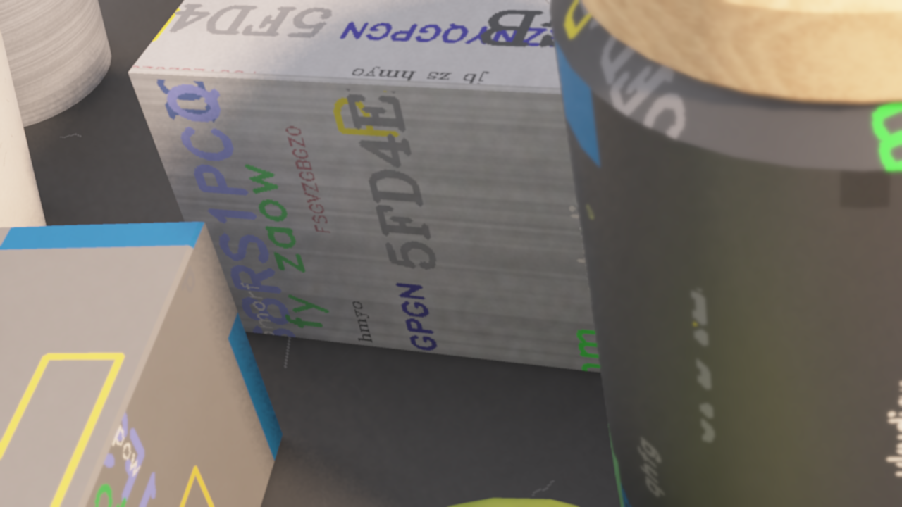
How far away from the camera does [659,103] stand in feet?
0.549

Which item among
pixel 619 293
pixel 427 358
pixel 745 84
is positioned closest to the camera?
pixel 745 84

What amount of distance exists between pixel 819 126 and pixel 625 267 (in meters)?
0.041

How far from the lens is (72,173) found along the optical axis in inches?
16.00

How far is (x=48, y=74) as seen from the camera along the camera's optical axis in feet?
1.382

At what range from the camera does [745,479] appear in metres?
0.199

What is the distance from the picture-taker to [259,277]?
32.8 centimetres

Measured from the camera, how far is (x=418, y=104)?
27.8 centimetres

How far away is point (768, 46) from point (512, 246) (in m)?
0.147

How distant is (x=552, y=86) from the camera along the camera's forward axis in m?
0.267

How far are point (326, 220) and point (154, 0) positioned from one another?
194mm

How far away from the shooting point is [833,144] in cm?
15.7

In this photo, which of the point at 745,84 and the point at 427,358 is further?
the point at 427,358

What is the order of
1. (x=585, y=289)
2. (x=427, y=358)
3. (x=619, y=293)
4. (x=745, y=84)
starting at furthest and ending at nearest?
(x=427, y=358) > (x=585, y=289) > (x=619, y=293) > (x=745, y=84)

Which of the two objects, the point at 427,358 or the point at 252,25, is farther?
the point at 427,358

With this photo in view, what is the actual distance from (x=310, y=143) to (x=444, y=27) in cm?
3.6

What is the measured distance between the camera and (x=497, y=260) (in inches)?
11.85

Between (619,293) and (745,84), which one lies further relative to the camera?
(619,293)

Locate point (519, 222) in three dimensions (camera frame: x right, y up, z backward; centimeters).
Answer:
(1.4, 0.6, -29.2)

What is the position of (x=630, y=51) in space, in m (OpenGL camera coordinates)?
(0.021, 0.024, -0.172)

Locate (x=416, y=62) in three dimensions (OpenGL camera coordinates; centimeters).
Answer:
(-0.7, 3.7, -28.0)

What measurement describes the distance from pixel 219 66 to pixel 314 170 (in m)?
0.029

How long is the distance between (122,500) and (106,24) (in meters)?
0.260
